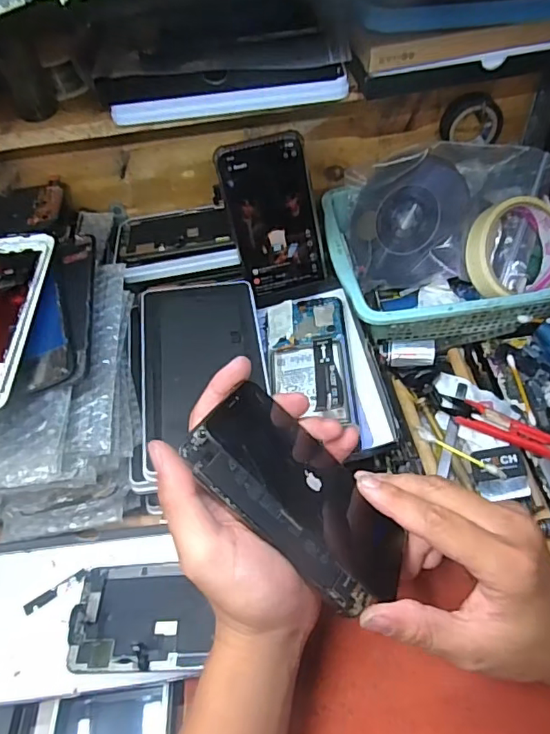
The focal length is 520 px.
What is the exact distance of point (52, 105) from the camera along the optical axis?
0.42 metres

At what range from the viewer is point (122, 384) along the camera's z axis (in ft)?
1.39

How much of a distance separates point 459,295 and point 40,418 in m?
0.38

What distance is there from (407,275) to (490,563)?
0.31m

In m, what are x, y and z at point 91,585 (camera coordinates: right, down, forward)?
(-0.133, 0.158, 0.382)

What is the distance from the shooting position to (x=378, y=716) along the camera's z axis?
328 mm

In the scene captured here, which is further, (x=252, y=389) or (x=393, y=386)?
(x=393, y=386)

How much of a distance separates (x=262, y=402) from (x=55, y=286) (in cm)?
18.4

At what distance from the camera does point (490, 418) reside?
1.394 ft

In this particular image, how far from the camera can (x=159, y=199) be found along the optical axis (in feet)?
1.76

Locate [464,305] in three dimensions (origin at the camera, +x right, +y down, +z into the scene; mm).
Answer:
(161, -52, 432)

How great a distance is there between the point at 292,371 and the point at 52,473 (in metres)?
0.20

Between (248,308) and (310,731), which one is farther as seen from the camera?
(248,308)

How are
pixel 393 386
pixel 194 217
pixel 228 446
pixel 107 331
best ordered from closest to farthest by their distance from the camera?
1. pixel 228 446
2. pixel 107 331
3. pixel 393 386
4. pixel 194 217

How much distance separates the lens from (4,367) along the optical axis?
324 millimetres

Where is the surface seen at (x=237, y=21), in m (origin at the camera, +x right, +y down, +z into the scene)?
(-0.027, -0.256, 0.388)

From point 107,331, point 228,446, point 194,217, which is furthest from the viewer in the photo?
point 194,217

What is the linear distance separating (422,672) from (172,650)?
0.17 m

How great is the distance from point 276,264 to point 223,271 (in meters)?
0.05

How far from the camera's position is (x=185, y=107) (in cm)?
40.4

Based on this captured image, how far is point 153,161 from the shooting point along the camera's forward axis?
0.54 metres

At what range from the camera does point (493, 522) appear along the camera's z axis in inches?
10.90

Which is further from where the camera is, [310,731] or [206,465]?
[310,731]
